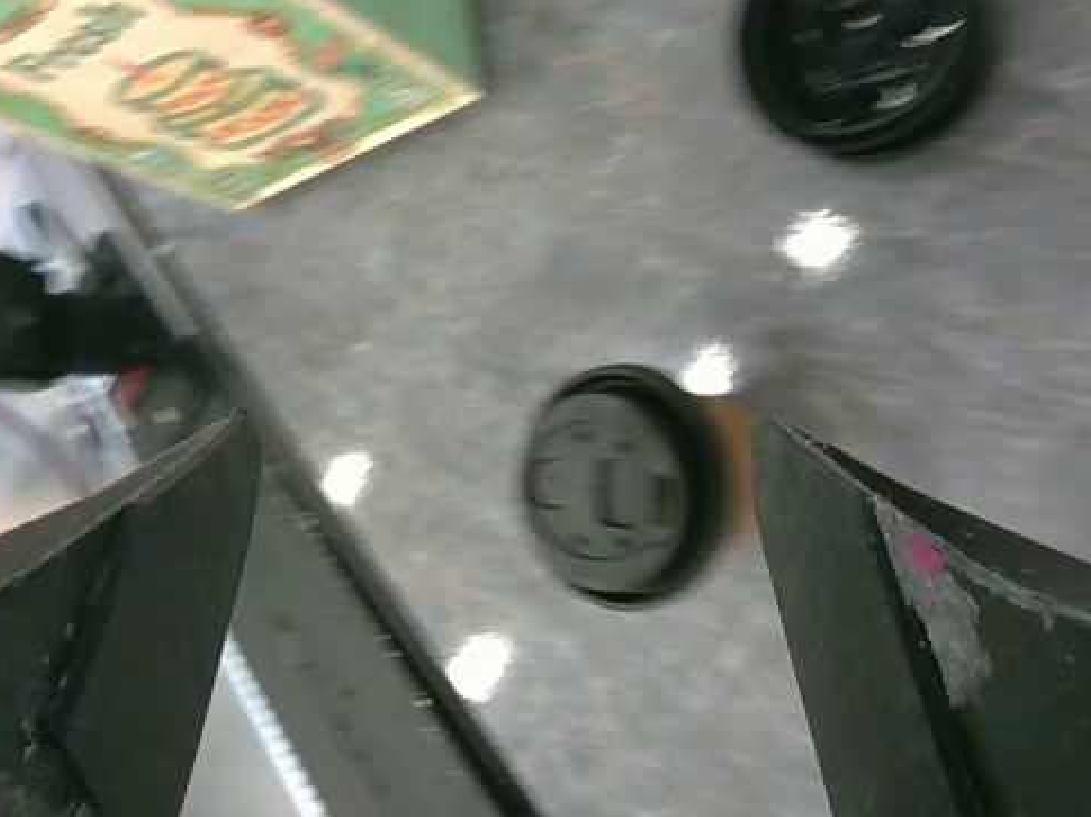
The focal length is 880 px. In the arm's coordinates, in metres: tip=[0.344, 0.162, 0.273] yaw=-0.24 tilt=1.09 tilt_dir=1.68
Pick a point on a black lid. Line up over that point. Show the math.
Black lid: at (624, 498)
Spot straight below the gripper: (851, 429)
Gap right in the image ~ -0.056 m
Gap up in the image ~ -0.022 m
Image right, in the arm's axes = (cos(yaw), sin(yaw)) = (cos(-0.24), sin(-0.24)) = (0.971, -0.238)
Image up, in the arm's axes = (-sin(yaw), cos(yaw)) = (0.238, 0.971)
Move = gap right * image right + gap up * image up = -0.056 * (0.971, -0.238) + (-0.022) * (0.238, 0.971) = (-0.060, -0.008) m
Target = tip + move = (0.344, 0.162) + (-0.060, -0.008) = (0.284, 0.154) m
Length of the move = sqrt((-0.060)**2 + (-0.008)**2) = 0.061 m
Lined up before moving (within 0.02 m)? 0.061 >= 0.02, so no
